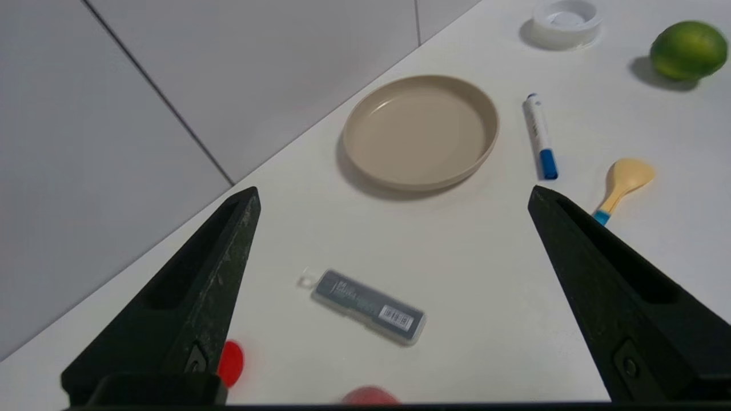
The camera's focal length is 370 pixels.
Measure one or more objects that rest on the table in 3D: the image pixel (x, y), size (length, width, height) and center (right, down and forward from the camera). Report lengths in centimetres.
- blue white marker: [539, 133]; [13.6, 1.9, 1.9]; [22.7, -8.8, 48.0] cm
- beige round plate: [430, 132]; [20.5, 19.8, 2.1]; [7.7, -10.9, 53.1] cm

